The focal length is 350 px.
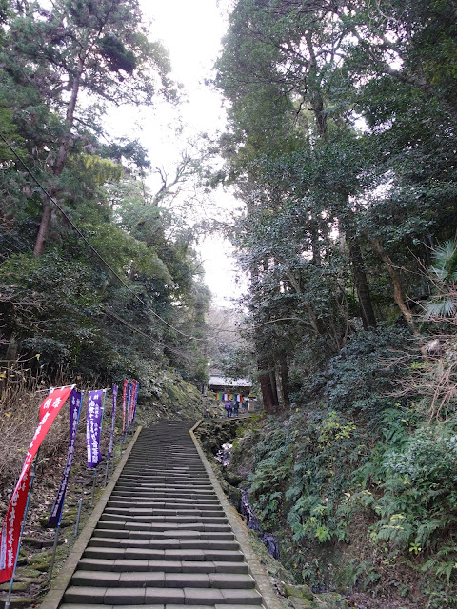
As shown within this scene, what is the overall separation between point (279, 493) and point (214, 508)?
2.58 metres

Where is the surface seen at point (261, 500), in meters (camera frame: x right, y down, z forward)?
(0.86, 5.10, 9.20)

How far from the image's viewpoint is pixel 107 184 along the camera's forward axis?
812 inches

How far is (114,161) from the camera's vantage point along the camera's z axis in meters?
14.0

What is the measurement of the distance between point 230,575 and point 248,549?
628 mm

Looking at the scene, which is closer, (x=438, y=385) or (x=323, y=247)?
(x=438, y=385)

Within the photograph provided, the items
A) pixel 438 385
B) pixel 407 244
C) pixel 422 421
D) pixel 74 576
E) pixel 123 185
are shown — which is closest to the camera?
pixel 74 576

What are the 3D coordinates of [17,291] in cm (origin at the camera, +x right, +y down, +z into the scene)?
(-533, -32, 892)

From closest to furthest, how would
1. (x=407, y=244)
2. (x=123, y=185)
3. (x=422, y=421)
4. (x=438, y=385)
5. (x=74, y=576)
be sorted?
(x=74, y=576) → (x=438, y=385) → (x=422, y=421) → (x=407, y=244) → (x=123, y=185)

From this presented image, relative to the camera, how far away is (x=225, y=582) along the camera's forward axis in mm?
4469

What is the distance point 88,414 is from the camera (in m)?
6.80

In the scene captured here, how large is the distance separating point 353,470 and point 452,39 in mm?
9290

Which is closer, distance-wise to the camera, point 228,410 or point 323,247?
point 323,247

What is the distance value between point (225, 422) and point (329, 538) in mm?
14354

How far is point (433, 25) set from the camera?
26.1ft

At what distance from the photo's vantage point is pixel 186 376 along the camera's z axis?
26859mm

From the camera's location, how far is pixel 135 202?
20734 millimetres

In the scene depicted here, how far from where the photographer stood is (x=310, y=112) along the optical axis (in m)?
16.1

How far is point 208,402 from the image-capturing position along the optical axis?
26188 mm

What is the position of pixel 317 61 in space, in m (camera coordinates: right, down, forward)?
(2.85, -7.78, 11.30)

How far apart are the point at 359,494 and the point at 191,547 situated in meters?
3.20

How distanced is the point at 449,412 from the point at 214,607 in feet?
15.5

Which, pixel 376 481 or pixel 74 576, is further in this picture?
pixel 376 481
